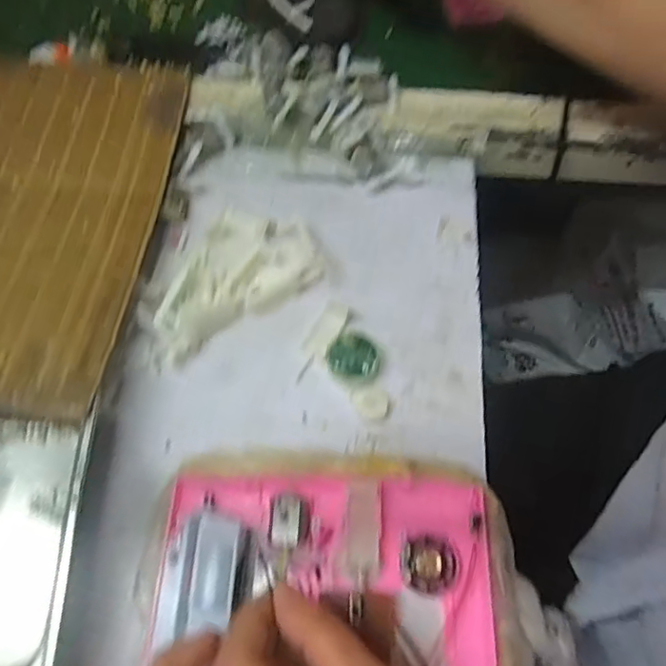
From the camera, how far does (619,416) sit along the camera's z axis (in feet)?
1.52

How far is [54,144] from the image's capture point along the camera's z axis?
1.345 feet

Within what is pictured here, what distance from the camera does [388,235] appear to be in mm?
409

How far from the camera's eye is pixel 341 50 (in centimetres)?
45.6

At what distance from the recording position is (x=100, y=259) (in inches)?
13.98

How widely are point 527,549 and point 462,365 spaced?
20.7 cm

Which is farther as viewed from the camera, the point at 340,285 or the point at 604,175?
the point at 604,175

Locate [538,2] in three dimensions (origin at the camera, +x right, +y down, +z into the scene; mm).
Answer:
(130, -209, 349)

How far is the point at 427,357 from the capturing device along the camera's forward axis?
368 mm

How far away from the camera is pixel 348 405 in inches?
13.79

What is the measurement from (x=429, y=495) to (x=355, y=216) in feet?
0.69

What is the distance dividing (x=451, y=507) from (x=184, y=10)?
0.49 metres

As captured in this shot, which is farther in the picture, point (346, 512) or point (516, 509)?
point (516, 509)

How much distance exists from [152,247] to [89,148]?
0.10m

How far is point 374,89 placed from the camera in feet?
1.45

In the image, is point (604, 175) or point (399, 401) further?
point (604, 175)

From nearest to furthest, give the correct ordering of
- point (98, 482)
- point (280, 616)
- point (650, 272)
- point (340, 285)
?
1. point (280, 616)
2. point (98, 482)
3. point (340, 285)
4. point (650, 272)

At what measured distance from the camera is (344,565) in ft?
0.94

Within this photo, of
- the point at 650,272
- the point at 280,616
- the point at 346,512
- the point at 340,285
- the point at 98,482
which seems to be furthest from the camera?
the point at 650,272

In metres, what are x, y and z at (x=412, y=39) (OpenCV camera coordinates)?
(0.075, -0.278, 0.523)

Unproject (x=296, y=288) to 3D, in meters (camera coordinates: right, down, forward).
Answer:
(-0.025, -0.030, 0.380)

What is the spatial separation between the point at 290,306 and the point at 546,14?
0.824 feet

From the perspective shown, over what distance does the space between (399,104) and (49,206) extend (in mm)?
272
